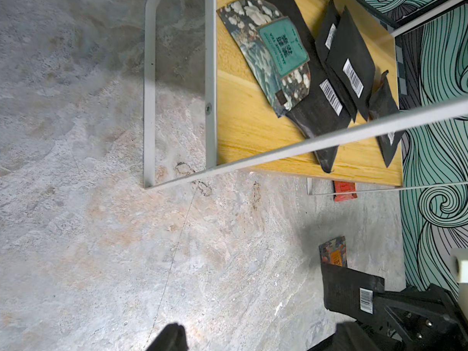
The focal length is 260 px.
fingertip approach distance the black tea bag at (348, 58) = 9 inches
finger alignment to the black tea bag at (348, 58) = Right by 3 inches, up by 3 inches
